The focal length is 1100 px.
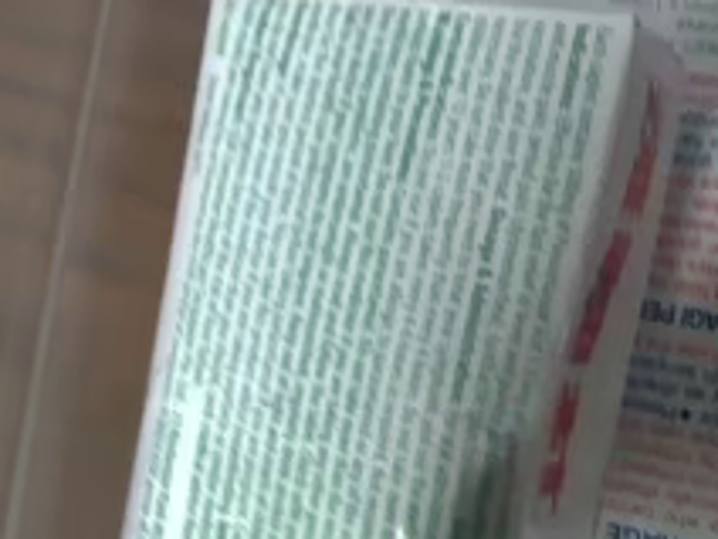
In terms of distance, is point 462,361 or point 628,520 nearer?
point 462,361

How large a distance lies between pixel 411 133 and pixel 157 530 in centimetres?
5.0

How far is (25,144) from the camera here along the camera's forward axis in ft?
0.69

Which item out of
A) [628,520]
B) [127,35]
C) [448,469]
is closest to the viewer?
[448,469]

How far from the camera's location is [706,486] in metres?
0.13

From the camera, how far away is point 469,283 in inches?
4.26

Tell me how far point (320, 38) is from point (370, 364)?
0.114 feet

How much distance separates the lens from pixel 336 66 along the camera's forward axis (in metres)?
0.12

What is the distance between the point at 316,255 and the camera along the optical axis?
11.5cm

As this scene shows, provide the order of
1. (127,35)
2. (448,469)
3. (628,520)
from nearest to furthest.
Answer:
1. (448,469)
2. (628,520)
3. (127,35)

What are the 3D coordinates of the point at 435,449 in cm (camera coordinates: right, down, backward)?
(0.8, 1.8, -10.8)

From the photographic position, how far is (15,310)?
20.6 cm

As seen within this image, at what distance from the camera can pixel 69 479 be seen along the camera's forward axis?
7.73 inches

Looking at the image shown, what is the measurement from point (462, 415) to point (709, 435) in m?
0.04

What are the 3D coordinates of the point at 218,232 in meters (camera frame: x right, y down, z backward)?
(-0.015, -0.004, -0.121)

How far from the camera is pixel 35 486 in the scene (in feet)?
0.65

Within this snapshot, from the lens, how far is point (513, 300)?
0.11 meters

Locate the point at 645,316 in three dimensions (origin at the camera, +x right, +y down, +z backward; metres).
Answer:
(0.035, 0.006, -0.132)

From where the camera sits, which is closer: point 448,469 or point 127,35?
point 448,469

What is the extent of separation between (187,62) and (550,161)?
4.12 inches

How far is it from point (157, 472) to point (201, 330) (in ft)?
0.05
